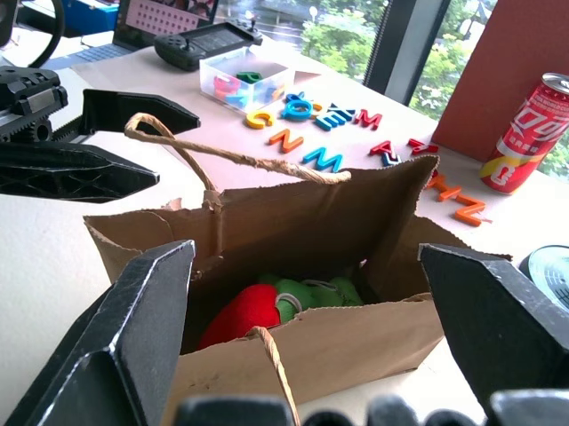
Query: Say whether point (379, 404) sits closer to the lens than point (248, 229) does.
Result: Yes.
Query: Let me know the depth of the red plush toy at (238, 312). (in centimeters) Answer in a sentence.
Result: The red plush toy at (238, 312) sits 21.6 cm from the camera.
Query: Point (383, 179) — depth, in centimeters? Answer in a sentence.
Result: The distance between the camera and point (383, 179) comes out to 23.2 cm.
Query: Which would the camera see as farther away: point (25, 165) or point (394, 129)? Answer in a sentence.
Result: As for point (25, 165) and point (394, 129), the farther away is point (394, 129).
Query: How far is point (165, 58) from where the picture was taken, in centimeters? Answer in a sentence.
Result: Point (165, 58) has a depth from the camera of 63.7 cm.
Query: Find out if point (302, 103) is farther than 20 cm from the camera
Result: Yes.
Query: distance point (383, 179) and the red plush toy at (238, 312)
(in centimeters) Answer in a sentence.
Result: From point (383, 179) to the red plush toy at (238, 312) it is 12.7 cm.
